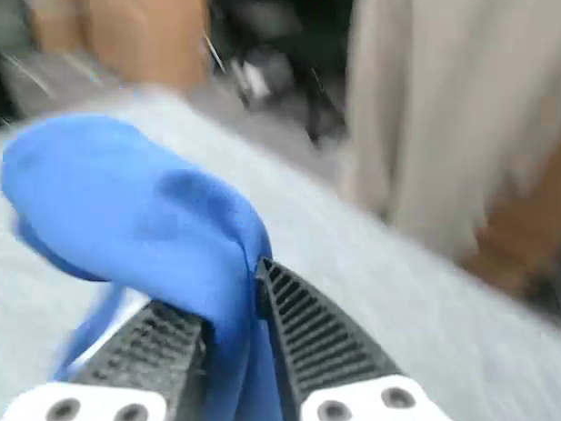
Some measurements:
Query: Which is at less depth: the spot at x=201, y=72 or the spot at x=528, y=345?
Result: The spot at x=528, y=345
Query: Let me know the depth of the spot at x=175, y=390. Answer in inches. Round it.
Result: Approximately 3 inches
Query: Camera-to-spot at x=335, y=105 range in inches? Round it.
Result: Approximately 74 inches
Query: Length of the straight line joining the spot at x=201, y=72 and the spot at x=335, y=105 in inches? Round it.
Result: Approximately 26 inches
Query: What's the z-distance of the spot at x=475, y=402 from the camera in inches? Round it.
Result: Approximately 11 inches
